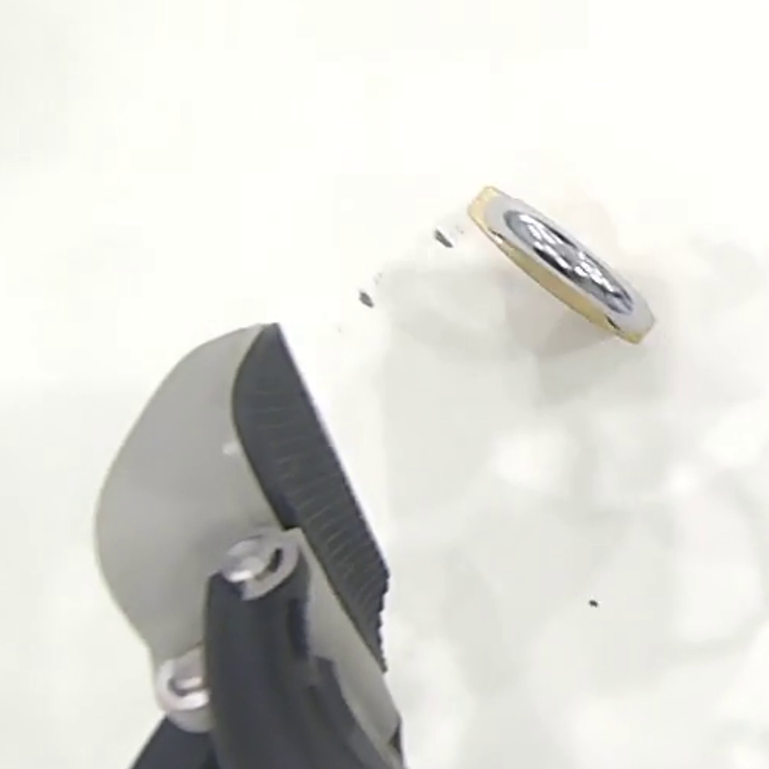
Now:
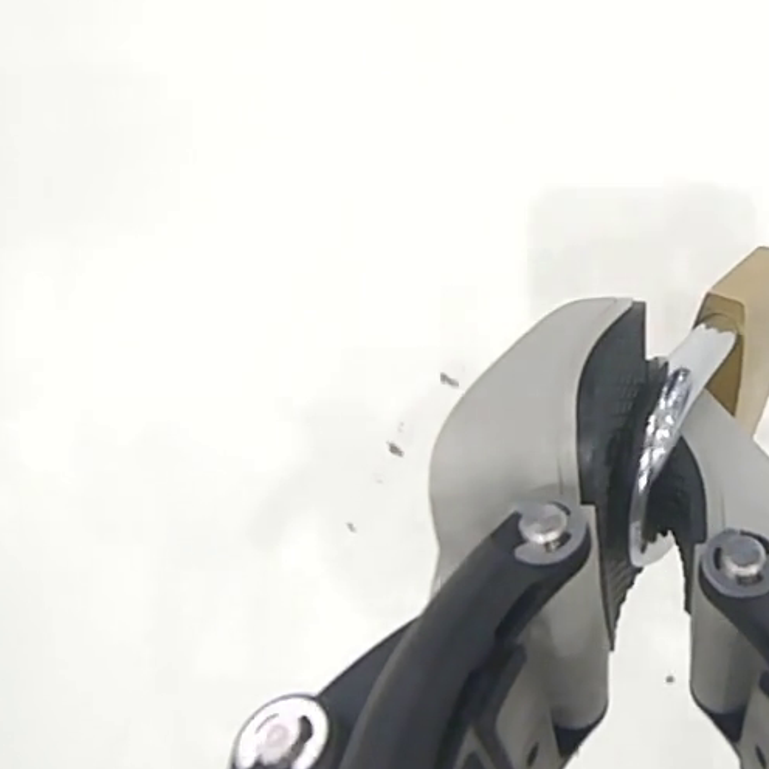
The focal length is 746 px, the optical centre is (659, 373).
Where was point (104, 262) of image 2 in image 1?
[87, 18]
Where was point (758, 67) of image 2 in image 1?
out of view
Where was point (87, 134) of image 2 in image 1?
out of view
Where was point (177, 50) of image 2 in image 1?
out of view
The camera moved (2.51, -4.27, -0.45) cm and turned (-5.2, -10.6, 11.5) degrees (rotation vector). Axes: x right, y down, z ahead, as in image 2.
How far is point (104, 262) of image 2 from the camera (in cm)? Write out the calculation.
Same point in image 1: (87, 18)
Lens distortion: too large to triangulate
Estimated depth ≈ 17.8 cm
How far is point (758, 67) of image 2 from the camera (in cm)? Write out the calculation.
Same point in image 1: out of view, so can't triangulate
Estimated depth ≈ 17.0 cm
